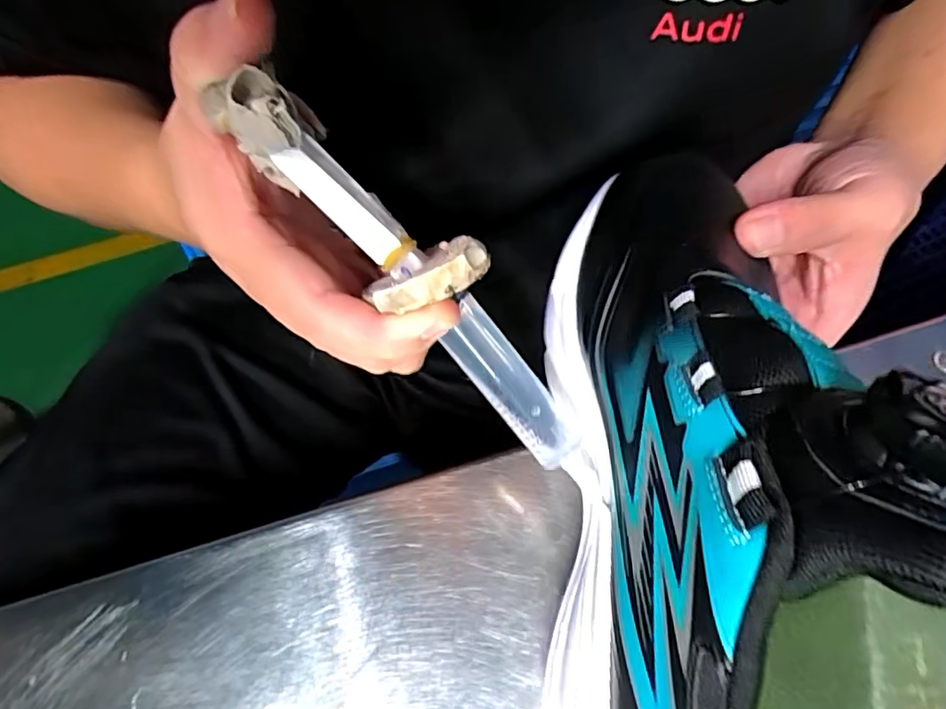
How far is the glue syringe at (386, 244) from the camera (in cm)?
15.9
